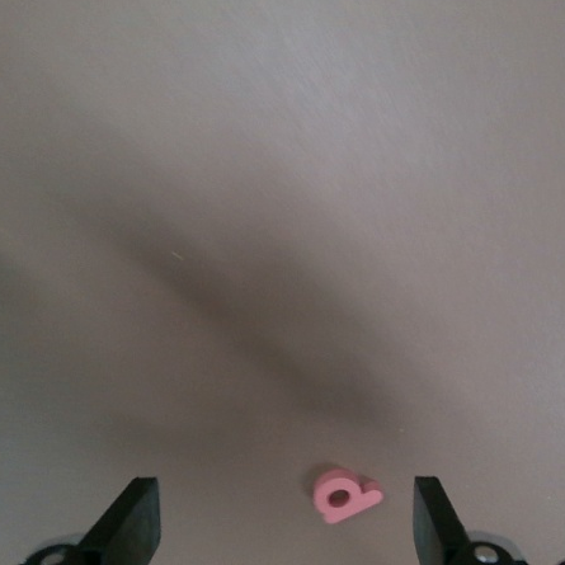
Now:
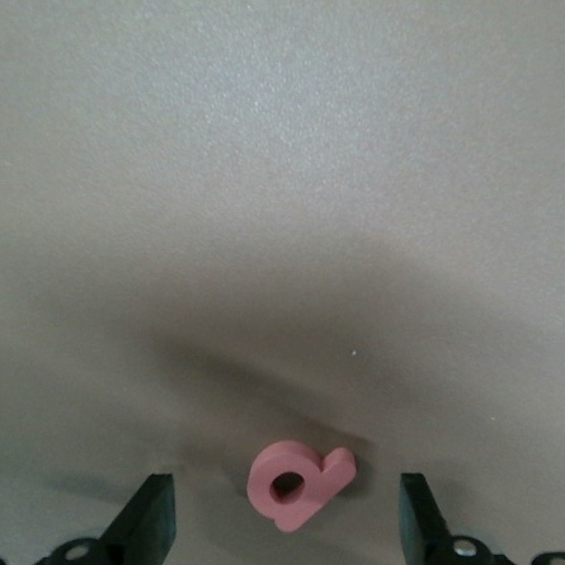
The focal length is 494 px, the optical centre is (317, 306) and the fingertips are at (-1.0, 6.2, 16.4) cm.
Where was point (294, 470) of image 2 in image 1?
[345, 489]
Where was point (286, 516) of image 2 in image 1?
[333, 513]
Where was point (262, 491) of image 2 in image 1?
[321, 497]
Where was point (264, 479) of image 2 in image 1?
[324, 491]
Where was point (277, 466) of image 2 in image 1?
[334, 485]
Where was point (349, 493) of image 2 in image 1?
[378, 506]
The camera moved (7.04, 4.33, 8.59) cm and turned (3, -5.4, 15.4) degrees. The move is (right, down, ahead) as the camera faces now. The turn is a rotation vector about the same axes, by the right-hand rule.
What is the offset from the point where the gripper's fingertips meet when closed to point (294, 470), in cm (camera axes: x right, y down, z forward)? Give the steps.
Same point in image 1: (345, 489)
Lens distortion: small
With the camera's turn undone = (345, 489) rotated by (-3, 5.4, -15.4) degrees = (446, 501)
Shift in x = 446 - 294 = 152 px
Pixels from centre = 446 - 317 = 129 px
Depth = (focal length * move right - pixels from centre * move ahead) / shift = (494 * 7.04 - 129 * 8.59) / 152 = (3477.76 - 1108.11) / 152 = 2369.65 / 152 = 15.6 cm
Right of the camera = (x - centre x) * depth / focal length = (294 - 317) * 15.6 / 494 = -0.7 cm
Down from the camera = (y - centre y) * depth / focal length = (470 - 306) * 15.6 / 494 = 5.2 cm
From the fingertips = (right, down, depth) - fingertips = (-0.7, 5.2, 15.6) - (-1.0, 6.2, 16.4) = (0.3, -1.0, -0.8) cm
Would the fingertips close on that exact spot? maybe
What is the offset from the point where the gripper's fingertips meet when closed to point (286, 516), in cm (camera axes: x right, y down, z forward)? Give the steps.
Same point in image 1: (333, 513)
Lens distortion: small
With the camera's turn undone = (333, 513) rotated by (-3, 5.4, -15.4) degrees = (440, 528)
Shift in x = 440 - 286 = 154 px
Pixels from centre = 440 - 317 = 123 px
Depth = (focal length * move right - pixels from centre * move ahead) / shift = (494 * 7.04 - 123 * 8.59) / 154 = (3477.76 - 1056.57) / 154 = 2421.19 / 154 = 15.7 cm
Right of the camera = (x - centre x) * depth / focal length = (286 - 317) * 15.7 / 494 = -1.0 cm
Down from the camera = (y - centre y) * depth / focal length = (516 - 306) * 15.7 / 494 = 6.7 cm
From the fingertips = (right, down, depth) - fingertips = (-1.0, 6.7, 15.7) - (-1.0, 6.2, 16.4) = (0.0, 0.5, -0.7) cm
Would the fingertips close on that exact spot? yes
